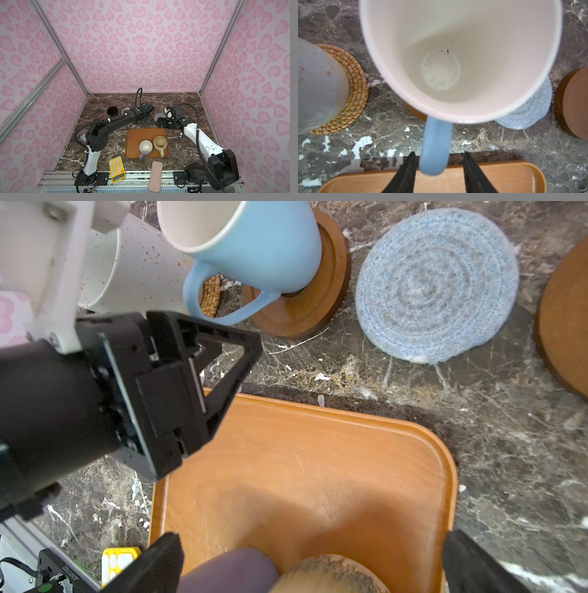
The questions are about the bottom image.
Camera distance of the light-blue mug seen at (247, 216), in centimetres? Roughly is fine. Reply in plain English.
The z-distance from the camera to the light-blue mug seen at (247, 216) is 15 cm.
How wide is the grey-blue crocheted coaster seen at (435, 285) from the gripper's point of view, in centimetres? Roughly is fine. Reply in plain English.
Side to side, the width of the grey-blue crocheted coaster seen at (435, 285) is about 11 cm.
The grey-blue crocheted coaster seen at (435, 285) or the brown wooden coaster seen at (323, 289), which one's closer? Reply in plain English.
In this photo, of the brown wooden coaster seen at (323, 289) and the grey-blue crocheted coaster seen at (435, 285), the one closer to the camera is the grey-blue crocheted coaster.
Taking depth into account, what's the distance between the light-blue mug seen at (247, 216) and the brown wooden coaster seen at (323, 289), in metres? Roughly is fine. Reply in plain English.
The light-blue mug seen at (247, 216) and the brown wooden coaster seen at (323, 289) are 0.10 m apart.
